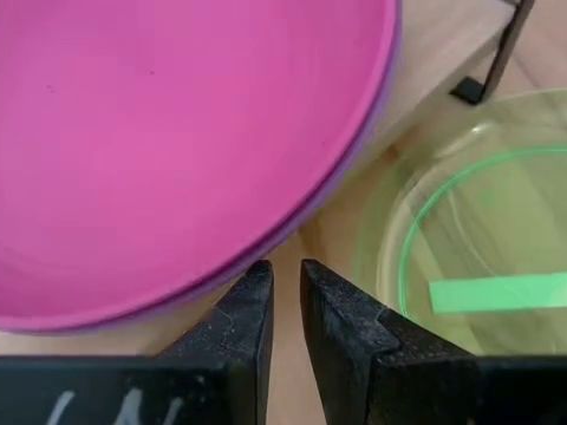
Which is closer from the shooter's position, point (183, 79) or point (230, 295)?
point (230, 295)

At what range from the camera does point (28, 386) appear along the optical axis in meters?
0.03

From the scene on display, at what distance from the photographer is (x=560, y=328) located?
14.1 cm

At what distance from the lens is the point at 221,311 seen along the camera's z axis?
0.07 m

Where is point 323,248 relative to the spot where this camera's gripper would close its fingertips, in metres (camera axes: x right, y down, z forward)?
(0.016, -0.005, 0.057)

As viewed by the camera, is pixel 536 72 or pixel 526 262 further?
pixel 536 72

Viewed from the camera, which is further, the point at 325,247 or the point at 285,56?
the point at 325,247

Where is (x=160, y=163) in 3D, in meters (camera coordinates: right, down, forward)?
(-0.046, -0.018, 0.139)

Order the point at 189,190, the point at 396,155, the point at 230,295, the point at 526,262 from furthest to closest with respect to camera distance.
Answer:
1. the point at 396,155
2. the point at 526,262
3. the point at 189,190
4. the point at 230,295

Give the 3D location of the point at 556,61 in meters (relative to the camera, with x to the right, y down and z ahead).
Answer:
(0.123, -0.068, 0.183)

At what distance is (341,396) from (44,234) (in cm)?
11.9

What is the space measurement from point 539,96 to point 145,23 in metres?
0.18

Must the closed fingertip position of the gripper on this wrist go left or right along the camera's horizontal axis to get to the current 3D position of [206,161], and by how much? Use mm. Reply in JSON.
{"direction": "left", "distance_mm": 29}

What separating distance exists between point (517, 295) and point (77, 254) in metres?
0.16

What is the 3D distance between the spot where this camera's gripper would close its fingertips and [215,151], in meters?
0.06

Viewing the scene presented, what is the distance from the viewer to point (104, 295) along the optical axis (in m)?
0.11

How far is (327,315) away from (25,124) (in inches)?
6.02

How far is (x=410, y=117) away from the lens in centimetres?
14.2

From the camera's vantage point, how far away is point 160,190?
13.4cm

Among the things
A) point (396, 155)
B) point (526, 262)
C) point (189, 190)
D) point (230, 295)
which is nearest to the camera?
point (230, 295)

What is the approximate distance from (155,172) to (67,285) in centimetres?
4.9

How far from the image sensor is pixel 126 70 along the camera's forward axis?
0.512 ft

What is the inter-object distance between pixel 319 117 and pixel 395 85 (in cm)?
3.7

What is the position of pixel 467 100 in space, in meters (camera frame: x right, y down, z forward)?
(0.084, -0.051, 0.183)

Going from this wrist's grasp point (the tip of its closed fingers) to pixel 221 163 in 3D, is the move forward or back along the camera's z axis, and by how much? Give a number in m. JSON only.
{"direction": "forward", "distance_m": 0.023}

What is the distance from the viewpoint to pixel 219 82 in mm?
144

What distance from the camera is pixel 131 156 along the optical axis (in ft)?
0.47
